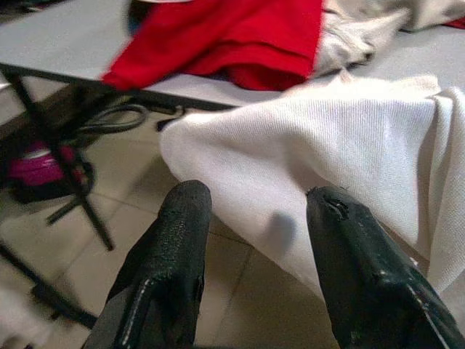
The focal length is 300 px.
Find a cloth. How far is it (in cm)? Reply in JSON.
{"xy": [199, 36], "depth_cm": 34.2}
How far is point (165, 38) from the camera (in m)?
0.35
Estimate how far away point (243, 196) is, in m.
0.15
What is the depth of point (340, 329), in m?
0.07
